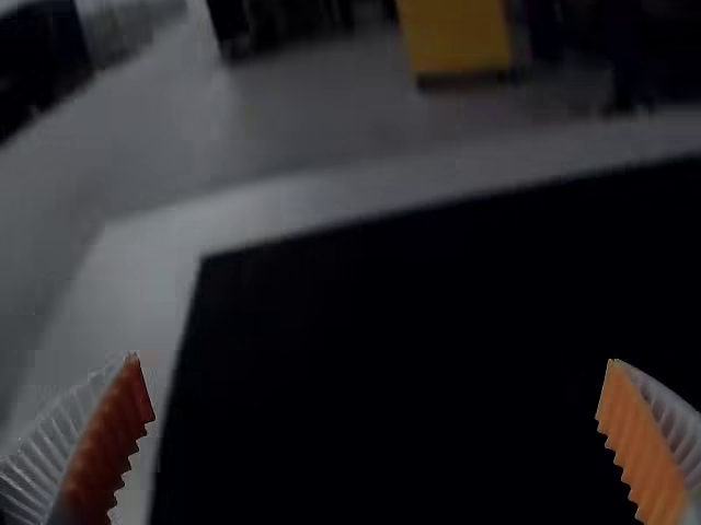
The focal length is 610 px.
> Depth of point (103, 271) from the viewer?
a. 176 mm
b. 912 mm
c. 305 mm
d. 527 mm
b
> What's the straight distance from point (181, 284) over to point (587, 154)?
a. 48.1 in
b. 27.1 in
b
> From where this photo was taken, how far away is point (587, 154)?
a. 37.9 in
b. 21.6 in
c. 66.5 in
a
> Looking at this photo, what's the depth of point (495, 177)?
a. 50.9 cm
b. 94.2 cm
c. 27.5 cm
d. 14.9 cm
b
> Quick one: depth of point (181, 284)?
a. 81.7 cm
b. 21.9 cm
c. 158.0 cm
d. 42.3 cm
a
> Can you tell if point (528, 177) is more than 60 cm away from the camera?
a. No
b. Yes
b
